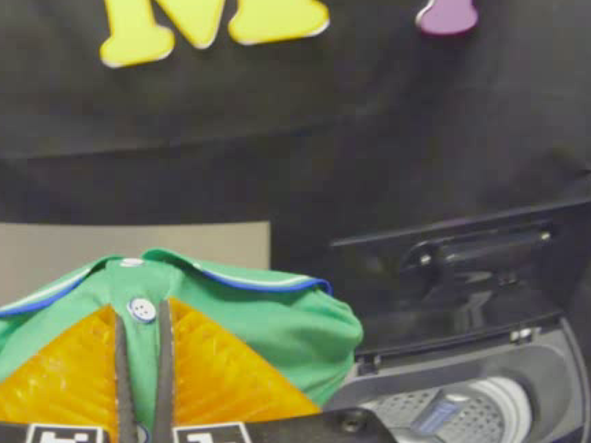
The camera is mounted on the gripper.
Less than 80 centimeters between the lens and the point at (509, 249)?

Yes.

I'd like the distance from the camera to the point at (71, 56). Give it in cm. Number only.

58.0

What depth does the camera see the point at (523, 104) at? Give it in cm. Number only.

79.5

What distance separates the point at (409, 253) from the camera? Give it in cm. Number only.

45.7

